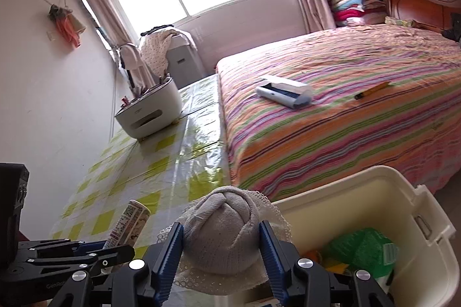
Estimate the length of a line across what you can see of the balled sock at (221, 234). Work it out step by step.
Physical size ~ 5.4 cm
Opposite edges: (221, 187), (221, 274)
Apparent size = 274 - 187 = 87 px
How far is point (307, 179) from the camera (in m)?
0.332
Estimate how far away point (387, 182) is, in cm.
17.1
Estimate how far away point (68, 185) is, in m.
0.763
